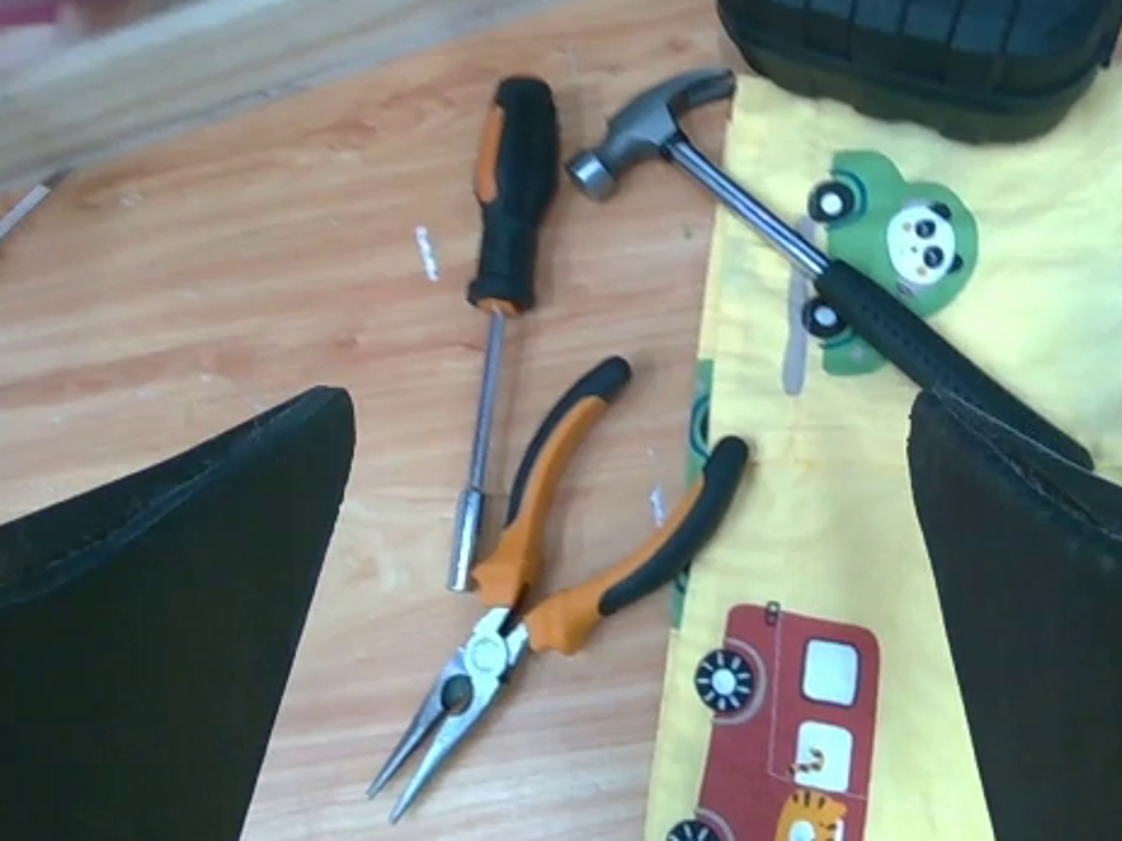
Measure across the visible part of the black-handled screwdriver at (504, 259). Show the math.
Actual span ≈ 19.2 cm
Endpoints: (457, 590), (530, 79)
Span in the image = √((530 − 457)² + (590 − 79)²) = 516 px
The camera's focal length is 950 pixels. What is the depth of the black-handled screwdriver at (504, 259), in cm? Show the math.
Distance from the camera = focal length × actual span / span in the image = 950 × 19.2 / 516 = 35.3 cm
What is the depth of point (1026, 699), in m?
0.103
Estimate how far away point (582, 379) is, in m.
0.328
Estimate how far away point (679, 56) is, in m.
0.395
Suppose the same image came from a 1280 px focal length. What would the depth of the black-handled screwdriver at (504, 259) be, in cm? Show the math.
Distance from the camera = focal length × actual span / span in the image = 1280 × 19.2 / 516 = 47.6 cm
